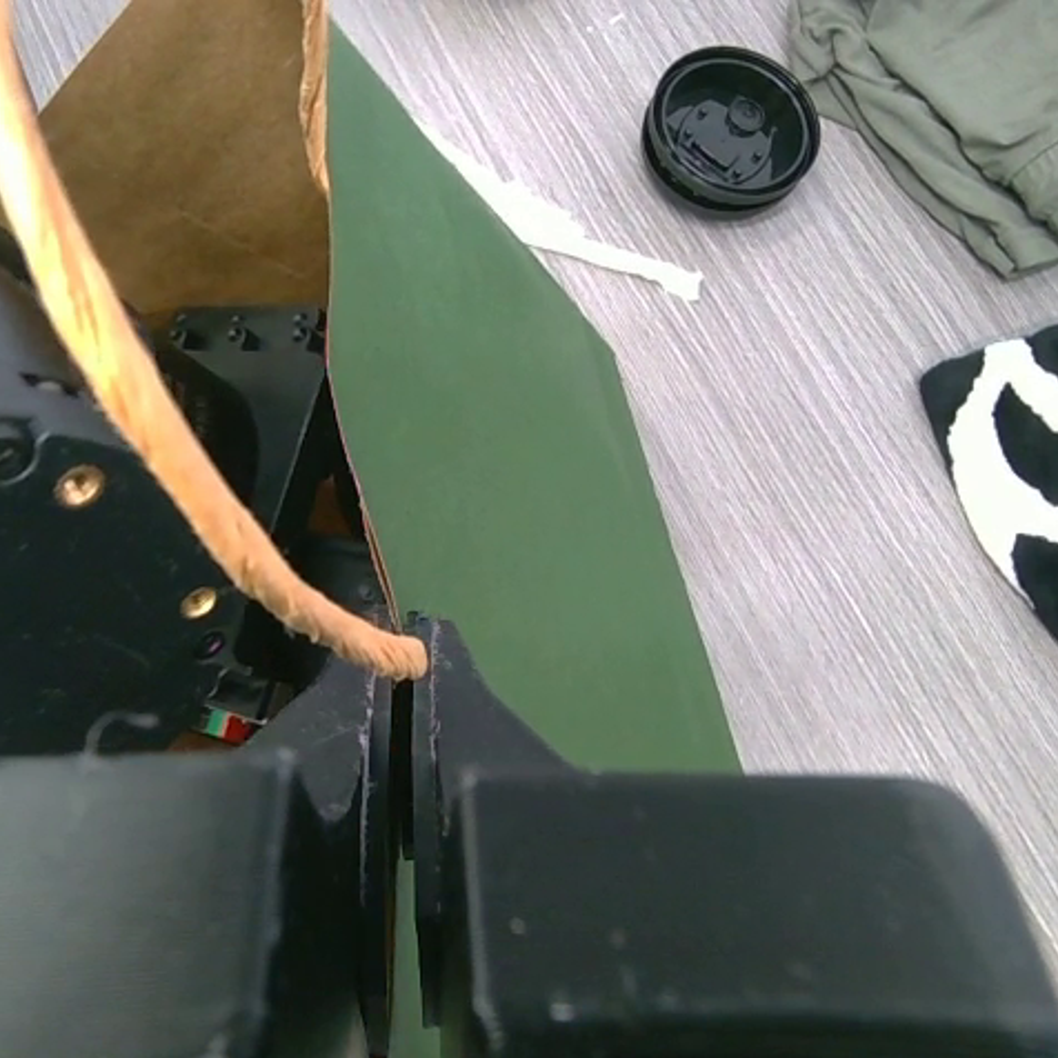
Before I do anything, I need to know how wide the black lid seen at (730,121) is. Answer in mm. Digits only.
90
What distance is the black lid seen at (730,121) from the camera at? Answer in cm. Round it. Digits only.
46
